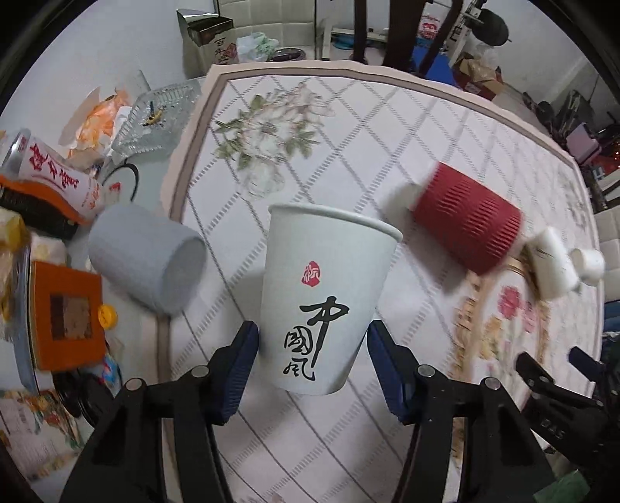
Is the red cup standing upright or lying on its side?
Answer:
Lying on its side
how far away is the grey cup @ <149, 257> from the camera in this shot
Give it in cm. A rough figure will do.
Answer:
I'd say 16 cm.
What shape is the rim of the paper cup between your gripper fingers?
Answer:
Round
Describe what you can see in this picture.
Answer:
Your two black gripper fingers are on either side of a white paper cup with black and red Chinese writing, above a table with a flowered, diamond-patterned cloth, with a red cup, a grey cup and assorted clutter around it.
